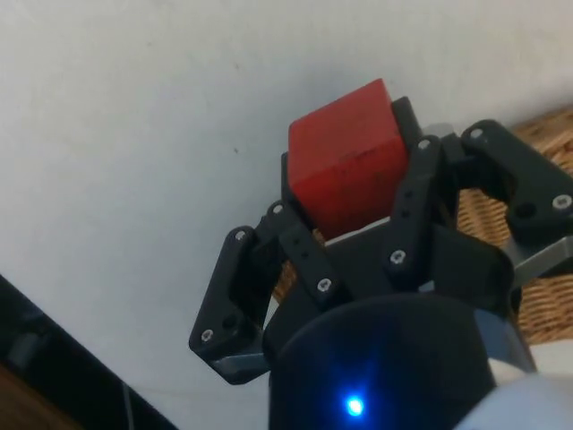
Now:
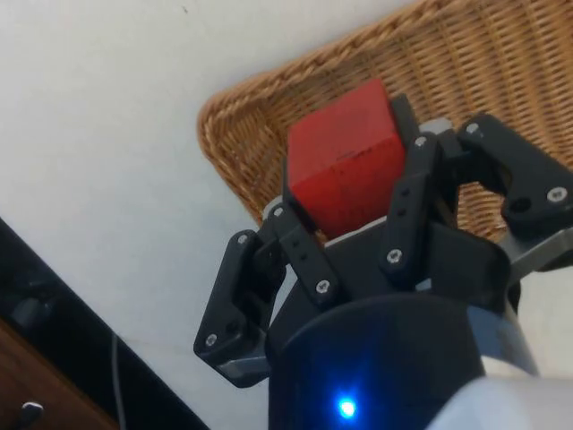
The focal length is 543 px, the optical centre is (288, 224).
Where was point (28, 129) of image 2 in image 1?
[76, 241]
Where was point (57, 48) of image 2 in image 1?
[111, 178]
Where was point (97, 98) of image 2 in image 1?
[146, 217]
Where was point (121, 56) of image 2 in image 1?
[173, 185]
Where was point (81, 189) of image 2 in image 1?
[124, 288]
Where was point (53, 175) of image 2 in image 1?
[97, 277]
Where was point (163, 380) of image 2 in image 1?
out of view
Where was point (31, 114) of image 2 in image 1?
[81, 229]
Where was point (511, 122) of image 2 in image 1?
hidden
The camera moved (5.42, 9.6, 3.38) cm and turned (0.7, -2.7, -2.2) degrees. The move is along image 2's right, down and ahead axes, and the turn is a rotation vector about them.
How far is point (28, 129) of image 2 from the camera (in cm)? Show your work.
Same point in image 1: (76, 241)
Lens distortion: small
Corrected for the turn = (76, 241) rotated by (-0.7, 2.7, 2.2) degrees = (104, 240)
Shift in y = 240 - 129 = 111 px
Pixels from centre = 240 - 224 = 16 px
Depth = (focal length * move down - pixels from centre * move ahead) / shift = (543 * 9.6 - 16 * 3.38) / 111 = (5212.8 - 54.08) / 111 = 5158.72 / 111 = 46.5 cm
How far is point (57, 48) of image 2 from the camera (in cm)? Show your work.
Same point in image 1: (111, 178)
Lens distortion: small
Corrected for the turn = (111, 178) rotated by (-0.7, 2.7, 2.2) degrees = (141, 179)
Shift in y = 179 - 48 = 131 px
Pixels from centre = 179 - 224 = -45 px
Depth = (focal length * move down - pixels from centre * move ahead) / shift = (543 * 9.6 - (-45) * 3.38) / 131 = (5212.8 - (-152.1)) / 131 = 5364.9 / 131 = 41.0 cm
